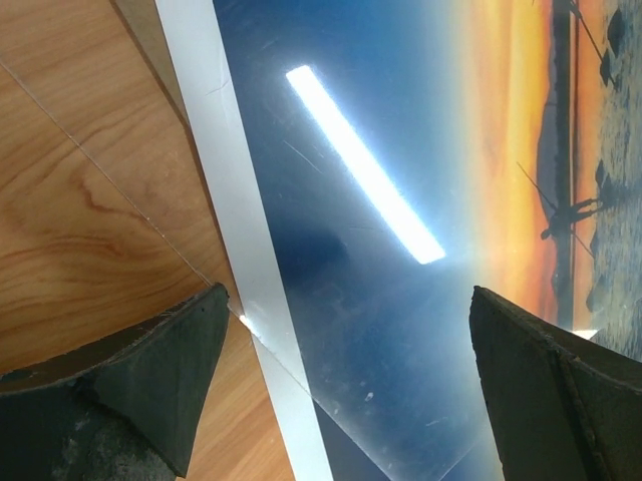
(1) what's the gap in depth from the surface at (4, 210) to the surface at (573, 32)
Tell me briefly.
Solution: Looks like 79 mm.
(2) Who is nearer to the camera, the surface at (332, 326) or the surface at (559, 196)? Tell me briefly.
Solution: The surface at (332, 326), I think.
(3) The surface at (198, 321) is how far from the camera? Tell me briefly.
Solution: Depth: 126 mm.
